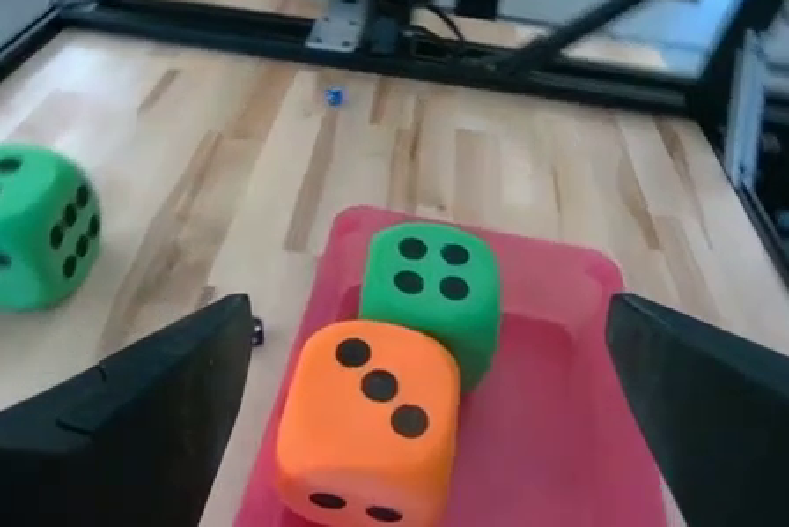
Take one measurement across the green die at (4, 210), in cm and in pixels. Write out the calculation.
Real size ≈ 10.3 cm
Edge pixels: (4, 145), (4, 309)
Apparent size = 309 − 145 = 164 px
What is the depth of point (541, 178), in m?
0.53
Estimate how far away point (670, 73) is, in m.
0.67
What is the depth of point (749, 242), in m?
0.49
